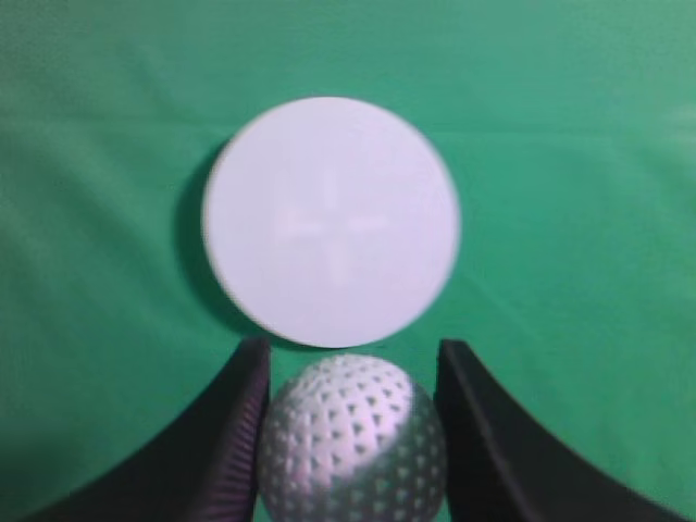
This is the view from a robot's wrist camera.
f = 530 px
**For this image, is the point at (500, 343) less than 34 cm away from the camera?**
yes

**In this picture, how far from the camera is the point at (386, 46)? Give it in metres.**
0.260 m

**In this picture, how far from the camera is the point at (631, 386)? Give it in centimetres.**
26.0 cm

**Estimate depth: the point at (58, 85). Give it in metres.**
0.271 m

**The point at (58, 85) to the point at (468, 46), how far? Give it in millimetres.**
204 mm

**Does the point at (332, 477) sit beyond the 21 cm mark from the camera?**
no

